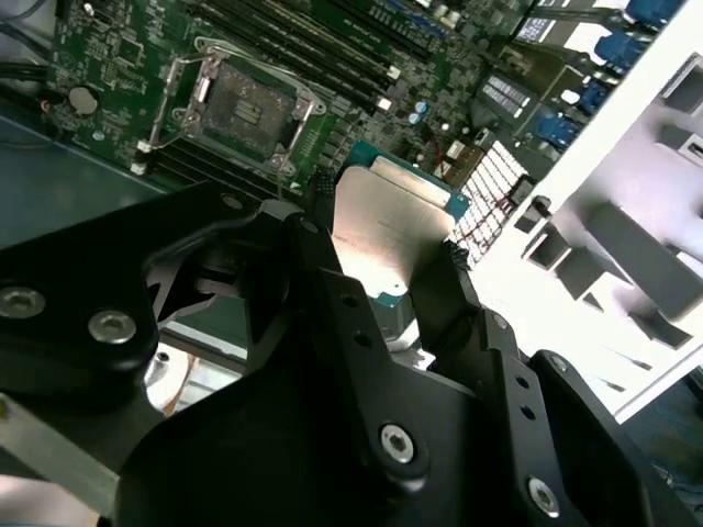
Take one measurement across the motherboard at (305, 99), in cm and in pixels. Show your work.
Real size ~ 31.4 cm
Edge pixels: (54, 99), (470, 99)
Size in the image = 470 - 54 = 416 px
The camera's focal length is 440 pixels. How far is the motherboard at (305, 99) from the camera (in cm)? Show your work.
Distance = focal length * real size / size in the image = 440 * 31.4 / 416 = 33.2 cm
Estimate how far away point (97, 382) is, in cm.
5.9
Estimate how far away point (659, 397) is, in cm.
163.3
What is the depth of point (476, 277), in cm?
22.3
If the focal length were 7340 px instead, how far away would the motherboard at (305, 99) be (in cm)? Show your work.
Distance = focal length * real size / size in the image = 7340 * 31.4 / 416 = 554.0 cm
